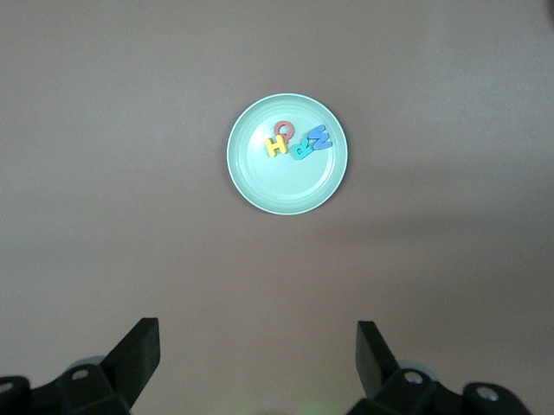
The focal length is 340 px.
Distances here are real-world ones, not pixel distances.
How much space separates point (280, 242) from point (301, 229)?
46 millimetres

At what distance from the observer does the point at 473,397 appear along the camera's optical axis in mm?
95

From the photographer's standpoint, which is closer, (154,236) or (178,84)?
(178,84)

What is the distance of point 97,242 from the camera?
0.626m

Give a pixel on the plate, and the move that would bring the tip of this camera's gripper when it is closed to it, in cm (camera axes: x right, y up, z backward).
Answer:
[287,153], offset (2.4, 16.1, -41.0)

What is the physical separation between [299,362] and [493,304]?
384 mm

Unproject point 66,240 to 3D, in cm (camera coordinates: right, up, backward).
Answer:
(-40.3, -5.6, -62.8)

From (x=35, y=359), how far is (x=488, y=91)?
99.0cm

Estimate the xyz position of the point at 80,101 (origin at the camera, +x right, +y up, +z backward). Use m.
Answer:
(-0.344, 0.190, -0.575)

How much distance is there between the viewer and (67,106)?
0.578 metres

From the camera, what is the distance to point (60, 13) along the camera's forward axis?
0.549m

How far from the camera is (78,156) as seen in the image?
0.595 metres

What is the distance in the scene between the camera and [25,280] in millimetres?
648

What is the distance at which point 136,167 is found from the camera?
59.5 centimetres

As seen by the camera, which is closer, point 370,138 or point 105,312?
point 370,138

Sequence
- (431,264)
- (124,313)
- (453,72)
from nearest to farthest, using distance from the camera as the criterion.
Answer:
(453,72) → (431,264) → (124,313)

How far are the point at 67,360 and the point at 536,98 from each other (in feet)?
3.261

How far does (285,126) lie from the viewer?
56.4 cm
